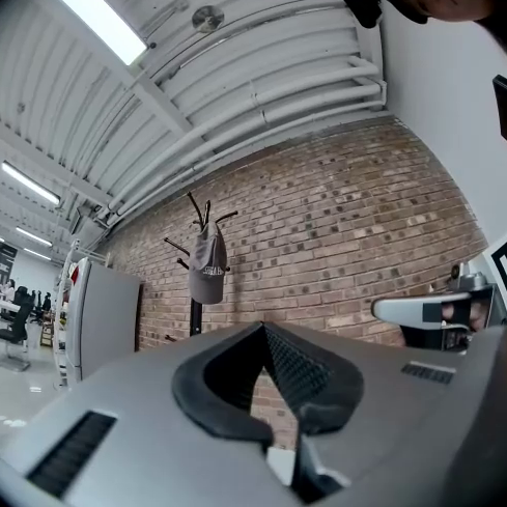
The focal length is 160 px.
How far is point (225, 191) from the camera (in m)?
1.333
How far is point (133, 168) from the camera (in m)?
1.688
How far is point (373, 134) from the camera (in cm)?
96.3
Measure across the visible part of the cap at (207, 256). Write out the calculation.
True span ≈ 28.8 cm
Edges: (207, 224), (207, 304)
Span in the image = 304 - 224 = 80 px
